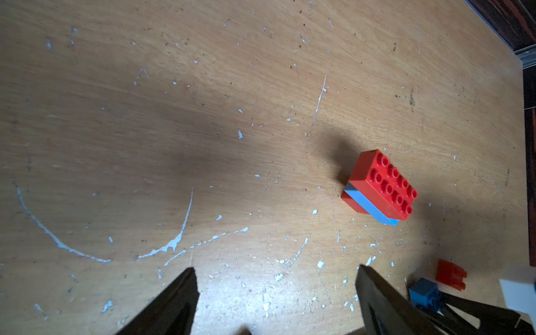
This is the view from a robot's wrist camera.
how long is the red toy brick at pixel [377, 178]
Report lengths in centimeters. 7.0
Along the viewing direction, how far away is the red toy brick at pixel [377, 178] (centimeters)? 16.5
